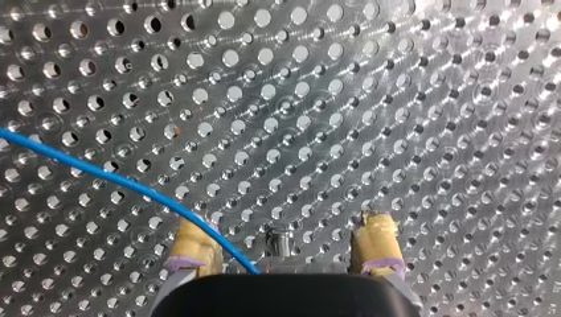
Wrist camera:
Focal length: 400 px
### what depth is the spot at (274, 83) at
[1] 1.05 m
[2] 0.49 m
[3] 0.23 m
3

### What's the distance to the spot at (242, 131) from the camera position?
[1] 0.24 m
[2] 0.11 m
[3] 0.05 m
1

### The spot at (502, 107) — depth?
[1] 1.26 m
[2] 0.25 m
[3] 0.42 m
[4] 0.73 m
2

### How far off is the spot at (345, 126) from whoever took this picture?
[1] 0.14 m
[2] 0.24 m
2

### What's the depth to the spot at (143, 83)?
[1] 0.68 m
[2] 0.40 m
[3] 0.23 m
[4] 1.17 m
3

